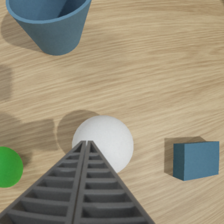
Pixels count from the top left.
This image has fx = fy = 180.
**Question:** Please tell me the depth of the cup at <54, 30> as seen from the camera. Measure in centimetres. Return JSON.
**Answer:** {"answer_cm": 12.9}

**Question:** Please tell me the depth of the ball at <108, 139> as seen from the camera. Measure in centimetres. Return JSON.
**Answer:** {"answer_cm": 13.6}

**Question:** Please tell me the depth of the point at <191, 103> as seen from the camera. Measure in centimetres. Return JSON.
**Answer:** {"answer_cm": 21.5}

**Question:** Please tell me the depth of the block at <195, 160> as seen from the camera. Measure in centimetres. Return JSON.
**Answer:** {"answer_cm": 17.8}

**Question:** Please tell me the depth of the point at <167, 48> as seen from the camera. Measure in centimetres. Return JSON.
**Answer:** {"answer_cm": 22.1}

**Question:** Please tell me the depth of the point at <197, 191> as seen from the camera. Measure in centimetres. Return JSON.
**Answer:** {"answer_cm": 20.0}

